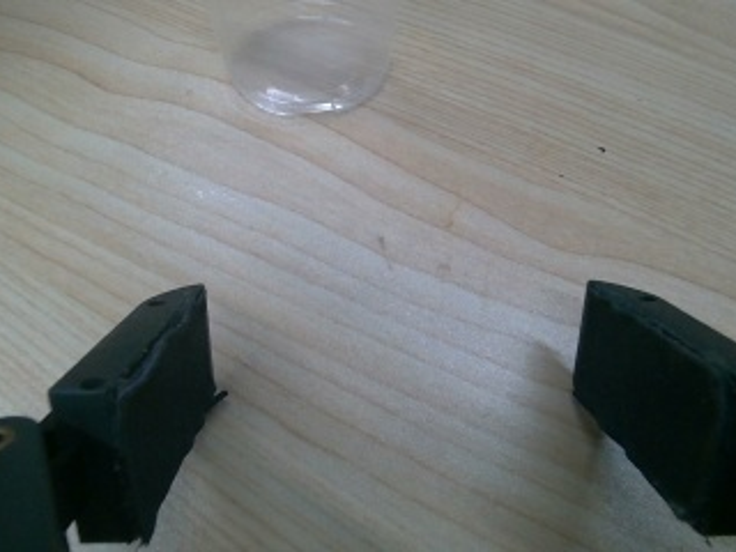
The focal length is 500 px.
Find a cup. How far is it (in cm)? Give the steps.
Location: (307, 47)
Edges: (224, 57), (387, 57)
Span in pixels = 387 - 224 = 163 px
Real span ≈ 5.1 cm
Distance from the camera = focal length · real span / span in pixels = 500 · 5.1 / 163 = 15.6 cm
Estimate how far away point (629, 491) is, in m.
0.093
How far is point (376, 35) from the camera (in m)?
0.160
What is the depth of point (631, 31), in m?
0.162
